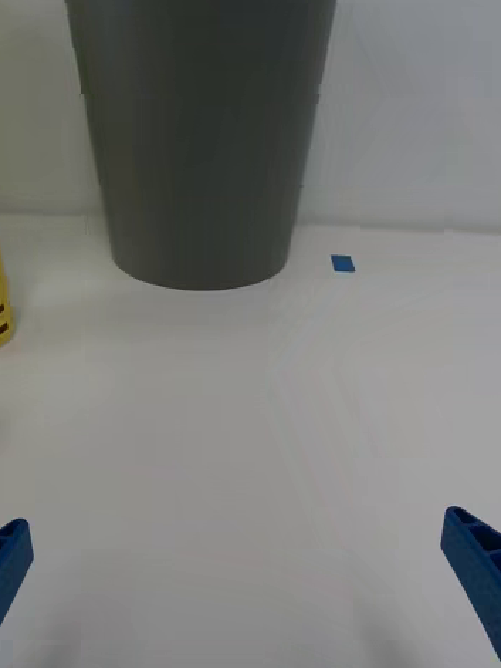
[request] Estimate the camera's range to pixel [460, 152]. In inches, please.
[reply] Close to 22.7in.
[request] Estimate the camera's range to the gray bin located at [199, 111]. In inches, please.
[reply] Close to 14.7in.
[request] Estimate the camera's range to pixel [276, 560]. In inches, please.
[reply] Close to 8.9in.
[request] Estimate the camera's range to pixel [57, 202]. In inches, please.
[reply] Close to 23.5in.
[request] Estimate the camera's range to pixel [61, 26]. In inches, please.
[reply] Close to 20.2in.
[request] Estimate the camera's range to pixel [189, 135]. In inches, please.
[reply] Close to 15.1in.
